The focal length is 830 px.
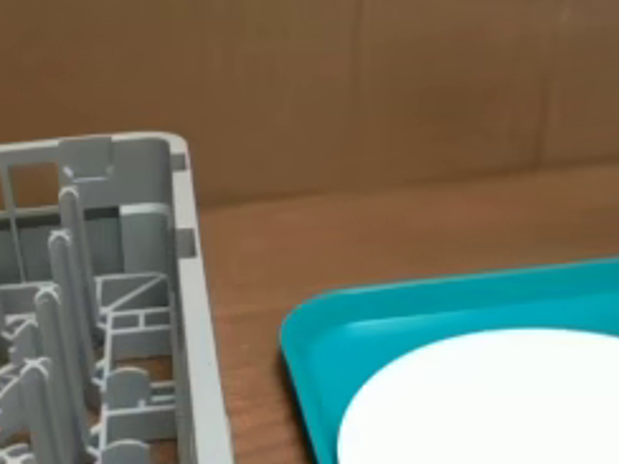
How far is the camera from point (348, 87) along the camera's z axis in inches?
23.95

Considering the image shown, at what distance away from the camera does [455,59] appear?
0.619 meters

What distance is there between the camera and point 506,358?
1.324ft

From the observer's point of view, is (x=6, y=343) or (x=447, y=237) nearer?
(x=6, y=343)

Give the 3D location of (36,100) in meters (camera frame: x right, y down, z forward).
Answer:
(-0.190, -0.092, 0.563)

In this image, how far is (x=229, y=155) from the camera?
61.1cm

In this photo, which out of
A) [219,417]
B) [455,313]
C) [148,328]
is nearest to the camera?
[219,417]

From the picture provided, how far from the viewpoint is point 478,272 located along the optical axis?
52.6 cm

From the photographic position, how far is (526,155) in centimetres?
66.5

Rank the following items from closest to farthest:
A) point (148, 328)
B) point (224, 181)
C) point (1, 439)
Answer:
point (1, 439)
point (148, 328)
point (224, 181)

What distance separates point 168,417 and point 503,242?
0.288 meters

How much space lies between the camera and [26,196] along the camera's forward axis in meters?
0.461

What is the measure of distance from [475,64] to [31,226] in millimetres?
337

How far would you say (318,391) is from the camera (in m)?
0.403

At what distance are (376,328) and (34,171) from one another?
0.214m

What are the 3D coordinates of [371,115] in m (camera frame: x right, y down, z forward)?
(0.041, -0.082, 0.622)

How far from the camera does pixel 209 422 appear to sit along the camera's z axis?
220 millimetres

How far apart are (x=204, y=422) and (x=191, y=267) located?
9.4 centimetres

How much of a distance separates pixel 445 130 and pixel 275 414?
0.316 m

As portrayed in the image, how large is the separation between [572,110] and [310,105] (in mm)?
196

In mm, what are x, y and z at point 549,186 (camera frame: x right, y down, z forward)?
(170, -31, 644)

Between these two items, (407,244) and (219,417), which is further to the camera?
(407,244)

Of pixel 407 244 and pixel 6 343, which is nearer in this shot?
pixel 6 343
